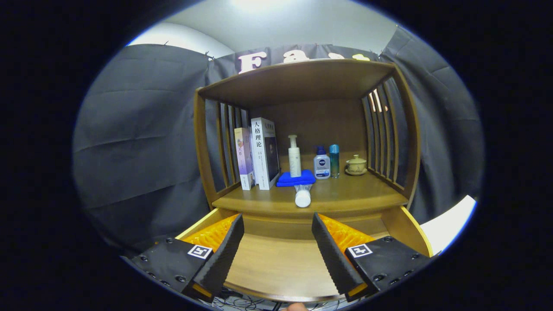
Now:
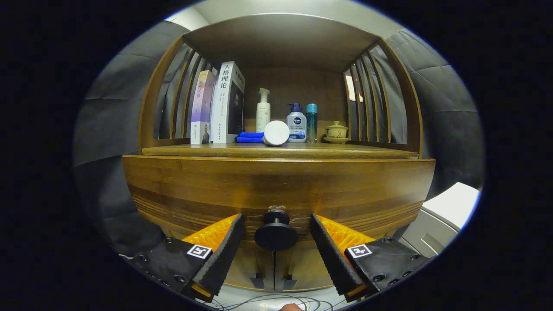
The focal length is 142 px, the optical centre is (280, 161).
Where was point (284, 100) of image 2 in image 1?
[311, 137]
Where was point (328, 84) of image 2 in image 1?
[349, 114]
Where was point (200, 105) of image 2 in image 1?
[244, 161]
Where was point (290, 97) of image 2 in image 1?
[316, 131]
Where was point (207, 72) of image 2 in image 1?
[241, 130]
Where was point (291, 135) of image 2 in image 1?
[318, 175]
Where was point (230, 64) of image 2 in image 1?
[259, 121]
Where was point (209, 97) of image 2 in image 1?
[249, 150]
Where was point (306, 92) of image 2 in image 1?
[329, 123]
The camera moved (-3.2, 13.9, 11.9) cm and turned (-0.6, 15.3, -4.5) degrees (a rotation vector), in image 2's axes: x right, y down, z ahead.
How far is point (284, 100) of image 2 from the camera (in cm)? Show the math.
Same point in image 1: (311, 137)
Lens distortion: too large to triangulate
Depth by eye ~ 48.7 cm
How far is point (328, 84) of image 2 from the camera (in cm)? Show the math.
Same point in image 1: (349, 114)
Lens distortion: too large to triangulate
Depth by eye ~ 47.2 cm
